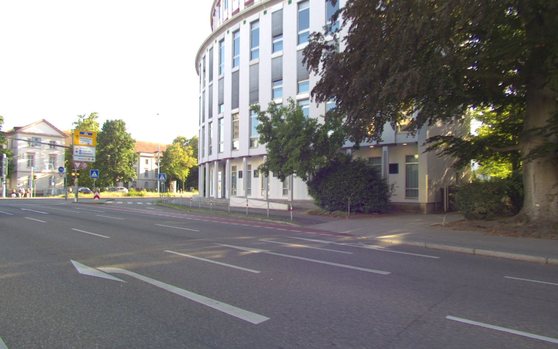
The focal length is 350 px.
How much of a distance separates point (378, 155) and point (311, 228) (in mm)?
11676

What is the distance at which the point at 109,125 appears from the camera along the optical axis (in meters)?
72.2

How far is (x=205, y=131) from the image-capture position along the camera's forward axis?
35.2 metres

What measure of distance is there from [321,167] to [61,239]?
15.1 metres

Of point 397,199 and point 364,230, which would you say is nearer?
point 364,230

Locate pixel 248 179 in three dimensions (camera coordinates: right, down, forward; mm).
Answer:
(-2727, 468, 31092)

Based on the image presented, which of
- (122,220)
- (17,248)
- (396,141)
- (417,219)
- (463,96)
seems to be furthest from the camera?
(396,141)

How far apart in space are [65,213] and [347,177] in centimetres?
1498

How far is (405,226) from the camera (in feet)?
46.6

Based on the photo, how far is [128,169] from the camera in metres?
74.1

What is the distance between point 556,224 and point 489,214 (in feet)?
8.80

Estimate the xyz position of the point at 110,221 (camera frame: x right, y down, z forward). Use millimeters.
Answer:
(-7006, 1903, 14001)

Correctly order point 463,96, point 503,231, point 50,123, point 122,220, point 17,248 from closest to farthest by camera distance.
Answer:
point 17,248, point 463,96, point 503,231, point 122,220, point 50,123

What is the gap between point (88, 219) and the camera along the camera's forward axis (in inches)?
580

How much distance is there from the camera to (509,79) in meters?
12.0

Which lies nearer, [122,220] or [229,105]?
[122,220]

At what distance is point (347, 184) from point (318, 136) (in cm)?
293

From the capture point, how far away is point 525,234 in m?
11.3

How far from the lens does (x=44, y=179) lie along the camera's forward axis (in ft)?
231

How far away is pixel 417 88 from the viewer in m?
9.72

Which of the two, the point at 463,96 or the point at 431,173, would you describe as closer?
the point at 463,96

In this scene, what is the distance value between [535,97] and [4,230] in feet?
57.3

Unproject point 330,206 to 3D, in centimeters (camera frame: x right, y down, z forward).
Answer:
(282, 174, 1941)
